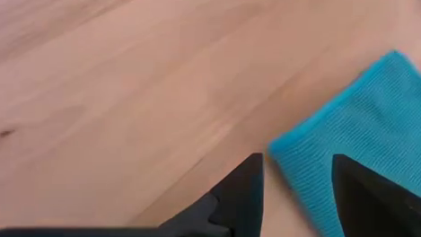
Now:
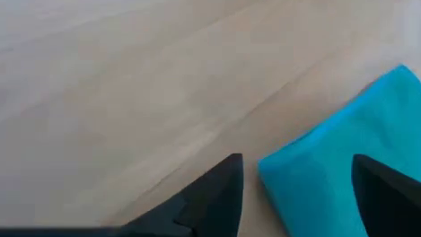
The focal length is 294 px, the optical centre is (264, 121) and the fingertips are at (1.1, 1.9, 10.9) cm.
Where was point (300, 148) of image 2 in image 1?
[302, 131]
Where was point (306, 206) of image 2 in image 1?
[310, 177]
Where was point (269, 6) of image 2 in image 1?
[270, 14]
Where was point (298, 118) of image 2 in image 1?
[299, 106]
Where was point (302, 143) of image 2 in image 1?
[304, 126]
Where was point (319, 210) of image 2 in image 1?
[321, 180]
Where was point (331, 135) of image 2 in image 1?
[328, 118]
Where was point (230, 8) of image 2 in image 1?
[237, 21]
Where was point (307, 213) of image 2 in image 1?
[311, 182]
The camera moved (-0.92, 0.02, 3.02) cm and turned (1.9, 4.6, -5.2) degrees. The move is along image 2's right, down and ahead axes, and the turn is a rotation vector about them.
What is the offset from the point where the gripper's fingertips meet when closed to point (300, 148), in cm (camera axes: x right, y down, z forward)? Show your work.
Match in image 1: (302, 131)
Lens distortion: small
With the camera's turn undone = (302, 131) rotated by (-1.9, -4.6, 5.2) degrees = (277, 143)
Parallax in x = 277 - 300 = -23 px
Pixels from centre = 277 - 264 = 13 px
Depth = (focal length · move right - pixels from centre · move ahead) / parallax = (294 · (-0.92) - 13 · 3.02) / (-23) = (-270.48 - 39.26) / (-23) = -309.74 / (-23) = 13.5 cm
Right of the camera = (x - centre x) · depth / focal length = (300 - 264) · 13.5 / 294 = 1.7 cm
Down from the camera = (y - centre y) · depth / focal length = (148 - 121) · 13.5 / 294 = 1.2 cm
Offset = (right, down, depth) - fingertips = (1.7, 1.2, 13.5) - (1.1, 1.9, 10.9) = (0.6, -0.7, 2.6) cm
Between the fingers? no
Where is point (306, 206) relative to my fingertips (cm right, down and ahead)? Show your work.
Match in image 1: (310, 177)
Lens distortion: small
With the camera's turn undone = (310, 177) rotated by (-1.9, -4.6, 5.2) degrees = (281, 190)
Parallax in x = 281 - 306 = -25 px
Pixels from centre = 281 - 264 = 17 px
Depth = (focal length · move right - pixels from centre · move ahead) / parallax = (294 · (-0.92) - 17 · 3.02) / (-25) = (-270.48 - 51.34) / (-25) = -321.82 / (-25) = 12.9 cm
Right of the camera = (x - centre x) · depth / focal length = (306 - 264) · 12.9 / 294 = 1.8 cm
Down from the camera = (y - centre y) · depth / focal length = (206 - 121) · 12.9 / 294 = 3.7 cm
Offset = (right, down, depth) - fingertips = (1.8, 3.7, 12.9) - (1.1, 1.9, 10.9) = (0.7, 1.8, 2.0) cm
Between the fingers? no
